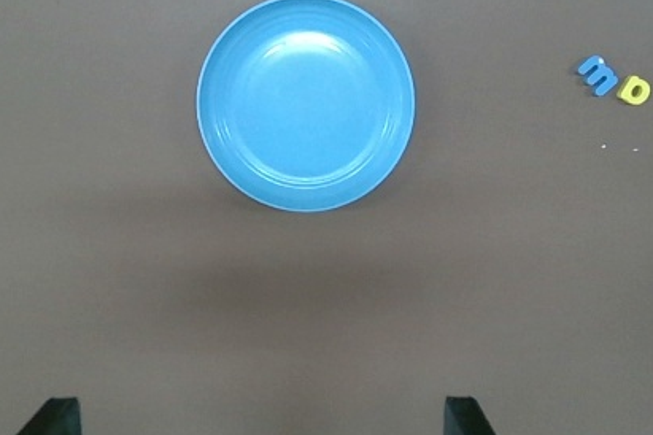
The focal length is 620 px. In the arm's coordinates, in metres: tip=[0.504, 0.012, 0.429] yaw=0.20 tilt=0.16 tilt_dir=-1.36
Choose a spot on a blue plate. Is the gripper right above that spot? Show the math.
Blue plate: pixel (304, 92)
Where the gripper would land: (290, 133)
Offset right in the picture ≈ 0.013 m
Offset up in the picture ≈ 0.038 m
Picture right, in the arm's axes = (cos(yaw), sin(yaw)) = (cos(0.20), sin(0.20)) = (0.980, 0.199)
Picture up, in the arm's axes = (-sin(yaw), cos(yaw)) = (-0.199, 0.980)
Move = offset right × picture right + offset up × picture up = 0.013 × (0.980, 0.199) + 0.038 × (-0.199, 0.980) = (0.005, 0.040) m
New position = tip + move = (0.504, 0.012) + (0.005, 0.040) = (0.509, 0.052) m
Length of the move = √(0.005² + 0.040²) = 0.040 m
Lined up (within 0.02 m)? 0.040 ≥ 0.02, so no
